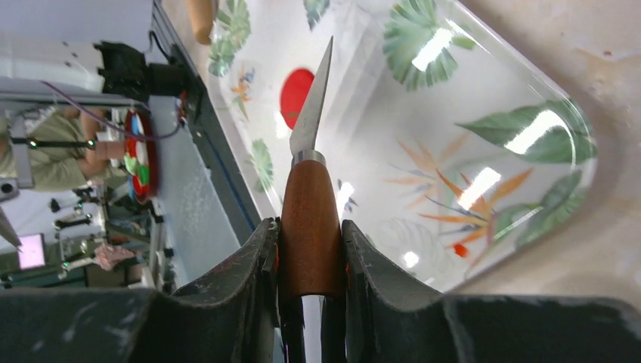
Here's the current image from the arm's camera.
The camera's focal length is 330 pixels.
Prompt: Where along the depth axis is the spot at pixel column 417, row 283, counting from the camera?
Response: It's roughly 8.1 centimetres from the lens.

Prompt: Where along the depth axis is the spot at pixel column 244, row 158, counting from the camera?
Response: It's roughly 45.5 centimetres from the lens.

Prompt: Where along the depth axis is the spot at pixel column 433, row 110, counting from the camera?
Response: It's roughly 22.1 centimetres from the lens.

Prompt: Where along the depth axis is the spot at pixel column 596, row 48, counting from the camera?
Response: It's roughly 15.4 centimetres from the lens.

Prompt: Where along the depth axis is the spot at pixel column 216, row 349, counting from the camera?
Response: It's roughly 5.3 centimetres from the lens.

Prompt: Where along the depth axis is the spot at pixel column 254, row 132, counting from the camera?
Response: It's roughly 43.3 centimetres from the lens.

